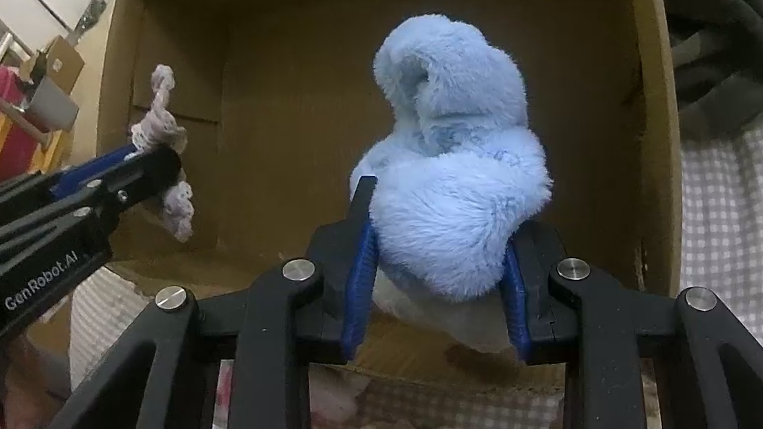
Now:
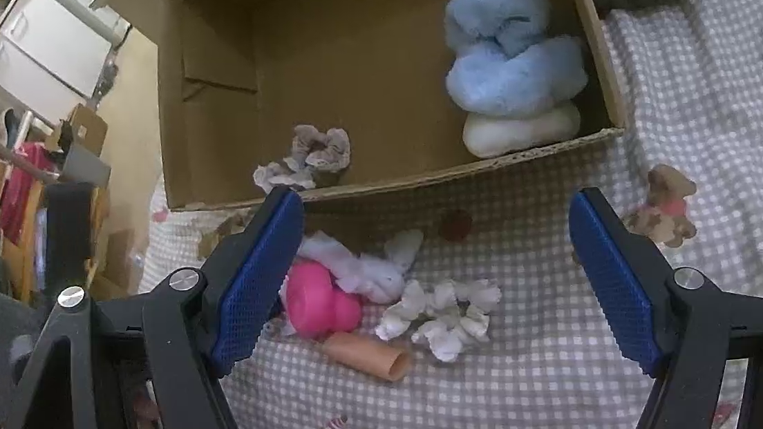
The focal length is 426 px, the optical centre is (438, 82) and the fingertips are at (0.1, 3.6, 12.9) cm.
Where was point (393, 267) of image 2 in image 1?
[347, 392]
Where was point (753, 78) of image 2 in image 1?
out of view
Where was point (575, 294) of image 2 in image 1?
out of view
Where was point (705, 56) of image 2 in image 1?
[750, 221]
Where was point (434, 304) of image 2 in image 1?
out of view
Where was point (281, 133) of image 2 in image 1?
[240, 185]
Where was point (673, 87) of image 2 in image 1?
[706, 250]
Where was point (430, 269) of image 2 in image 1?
[388, 408]
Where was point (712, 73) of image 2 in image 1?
[753, 245]
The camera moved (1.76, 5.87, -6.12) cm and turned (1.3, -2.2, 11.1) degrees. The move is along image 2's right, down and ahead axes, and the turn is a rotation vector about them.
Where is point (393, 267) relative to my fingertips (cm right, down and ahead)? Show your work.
Same point in image 1: (347, 392)
Lens distortion: too large to triangulate
Depth ~ 22.8 cm
Right of the camera ~ -2.6 cm
Down from the camera ~ 10.6 cm
Offset = (right, down, depth) - fingertips = (-2.6, 10.6, 22.8) - (0.1, 3.6, 12.9) = (-2.7, 7.0, 9.9) cm
Would closing now pinch that exact spot? no
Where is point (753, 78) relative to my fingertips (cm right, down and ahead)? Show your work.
Same point in image 1: out of view, so can't triangulate
Depth ~ 20.6 cm
Right of the camera ~ 19.0 cm
Down from the camera ~ -0.3 cm
Offset = (right, down, depth) - fingertips = (19.0, -0.3, 20.6) - (0.1, 3.6, 12.9) = (18.9, -3.9, 7.7) cm
Would closing now pinch that exact spot? no
